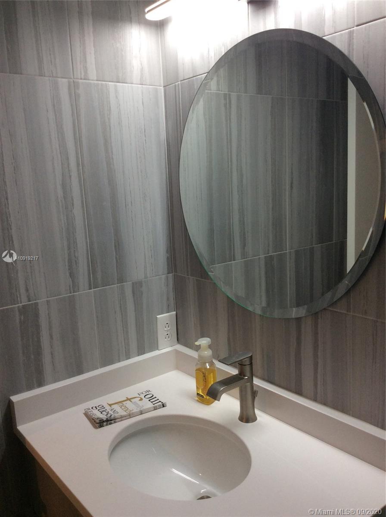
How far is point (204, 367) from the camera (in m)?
1.365
